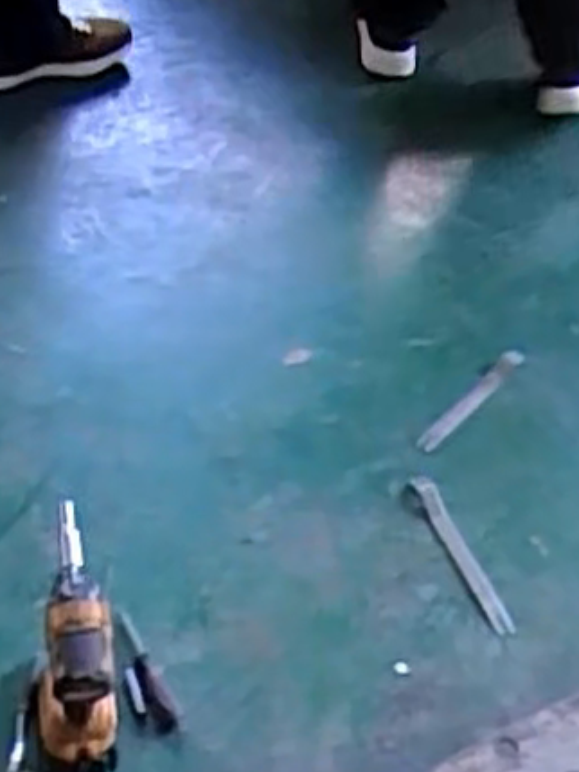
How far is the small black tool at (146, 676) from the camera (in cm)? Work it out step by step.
Edges: (115, 609), (172, 733)
Real span parallel to the image plane: about 15.4 cm
Span in the image = sqrt((172 - 115)^2 + (733 - 609)^2) = 136 px
Focal length: about 1300 px
Distance = focal length * real span / span in the image = 1300 * 15.4 / 136 = 147.2 cm
